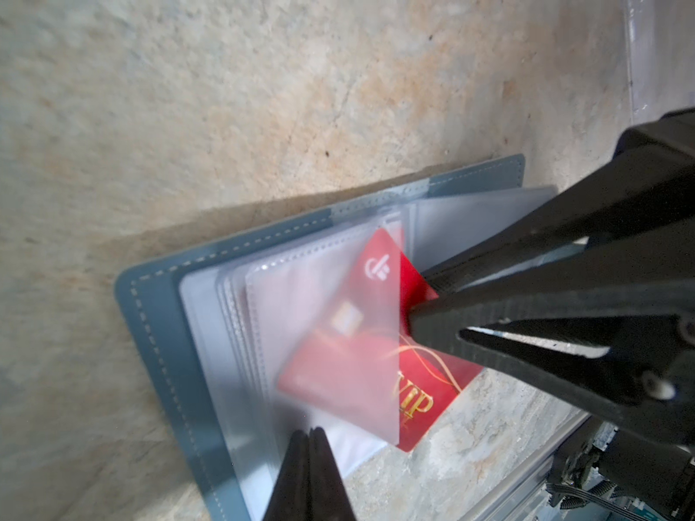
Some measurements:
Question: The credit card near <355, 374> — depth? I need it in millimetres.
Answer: around 99 mm

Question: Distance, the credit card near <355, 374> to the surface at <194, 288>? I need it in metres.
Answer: around 0.059 m

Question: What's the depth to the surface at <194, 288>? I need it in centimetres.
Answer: around 6.6 cm

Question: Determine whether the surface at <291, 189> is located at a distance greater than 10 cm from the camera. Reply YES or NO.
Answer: NO

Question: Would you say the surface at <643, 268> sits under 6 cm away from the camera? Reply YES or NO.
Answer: NO

